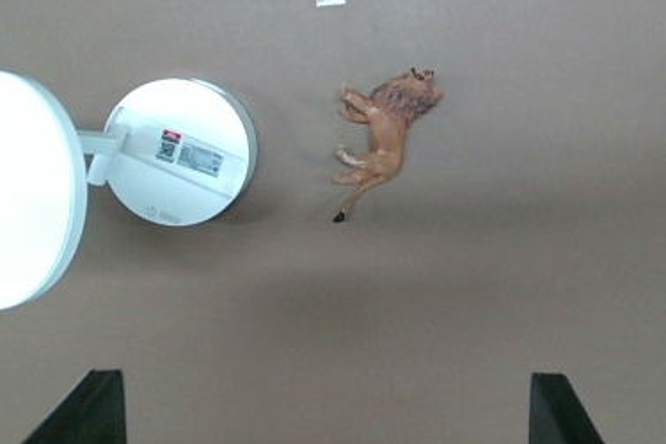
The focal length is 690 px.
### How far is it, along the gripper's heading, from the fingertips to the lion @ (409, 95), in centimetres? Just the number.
39.3

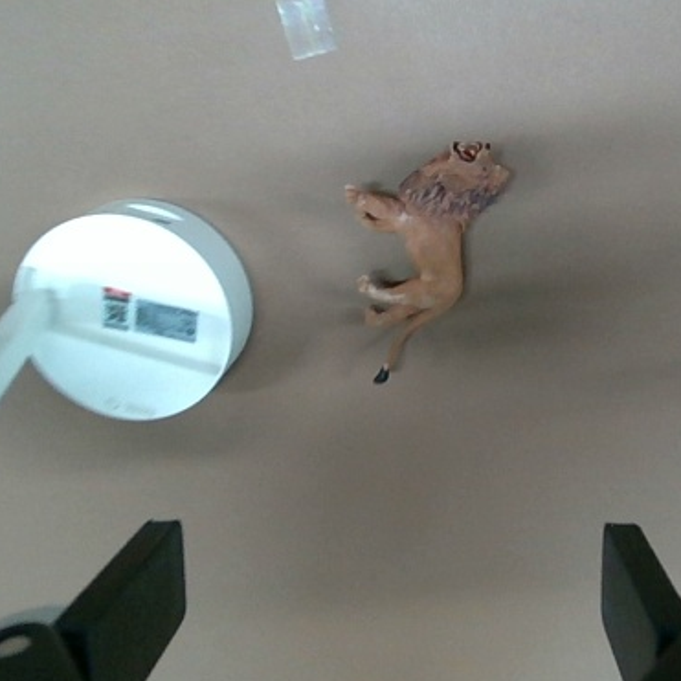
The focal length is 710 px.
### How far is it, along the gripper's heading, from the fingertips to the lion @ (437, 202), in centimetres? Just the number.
20.1

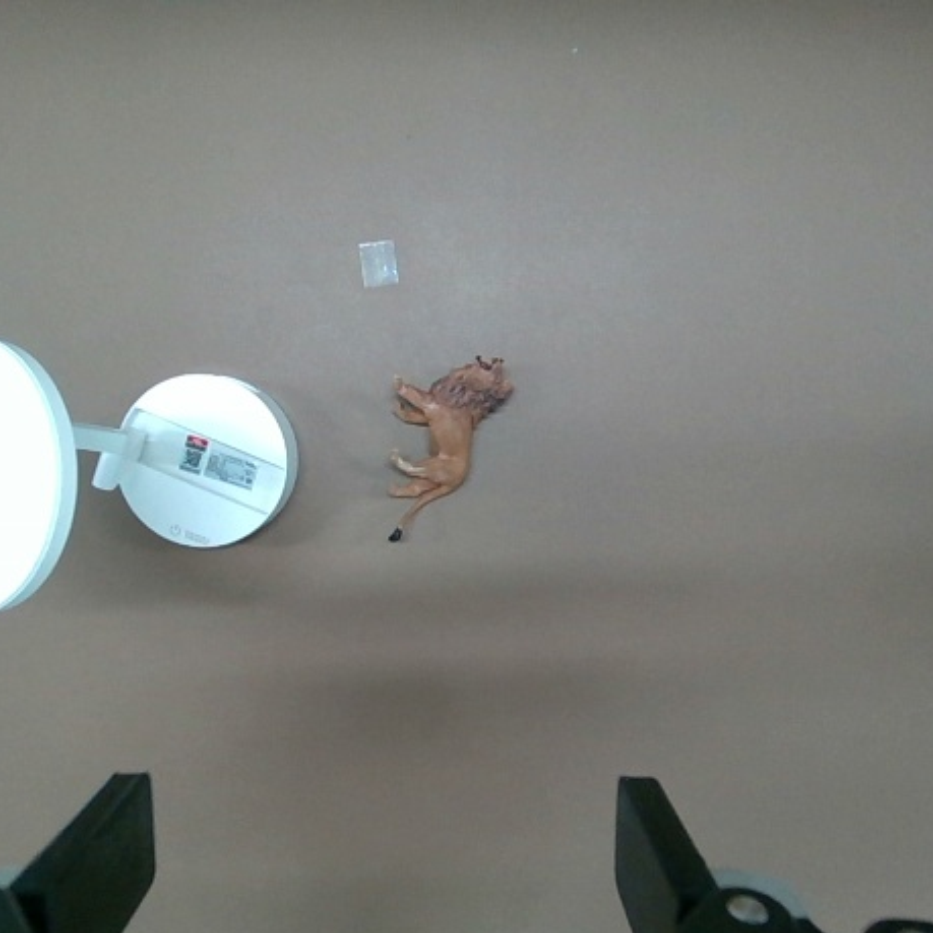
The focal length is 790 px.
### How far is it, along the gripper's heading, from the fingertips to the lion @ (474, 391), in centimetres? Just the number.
38.4

